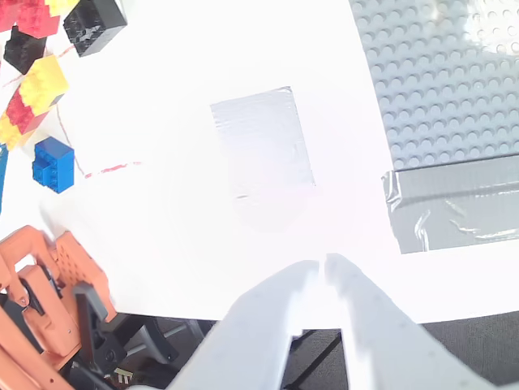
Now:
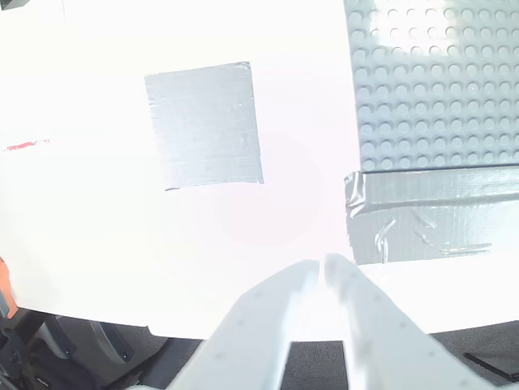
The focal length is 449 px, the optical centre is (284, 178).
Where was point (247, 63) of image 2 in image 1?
[289, 87]
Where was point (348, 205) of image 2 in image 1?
[387, 201]
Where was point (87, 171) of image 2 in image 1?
[172, 186]
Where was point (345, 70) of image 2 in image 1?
[367, 84]
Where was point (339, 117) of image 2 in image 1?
[368, 125]
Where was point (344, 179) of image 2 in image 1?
[381, 178]
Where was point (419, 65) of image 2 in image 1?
[428, 72]
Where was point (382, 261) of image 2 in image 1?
[424, 249]
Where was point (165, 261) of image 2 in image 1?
[243, 258]
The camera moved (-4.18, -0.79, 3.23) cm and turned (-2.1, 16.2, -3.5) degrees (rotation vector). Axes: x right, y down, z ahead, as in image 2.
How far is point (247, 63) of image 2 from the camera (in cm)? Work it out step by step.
Match in image 1: (289, 87)
Lens distortion: small
Corrected for the turn = (289, 87) rotated by (2.1, -16.2, 3.5) degrees = (165, 62)
Disparity in x = 165 - 247 = -82 px
Pixels from centre = 165 - 284 = -119 px
Depth = (focal length * move right - pixels from centre * move ahead) / disparity = (449 * (-4.18) - (-119) * 3.23) / (-82) = (-1876.82 - (-384.37)) / (-82) = -1492.45 / (-82) = 18.2 cm
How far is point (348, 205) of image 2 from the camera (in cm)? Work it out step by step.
Match in image 1: (387, 201)
Lens distortion: small
Corrected for the turn = (387, 201) rotated by (2.1, -16.2, 3.5) degrees = (257, 186)
Disparity in x = 257 - 348 = -91 px
Pixels from centre = 257 - 284 = -27 px
Depth = (focal length * move right - pixels from centre * move ahead) / disparity = (449 * (-4.18) - (-27) * 3.23) / (-91) = (-1876.82 - (-87.21)) / (-91) = -1789.61 / (-91) = 19.7 cm
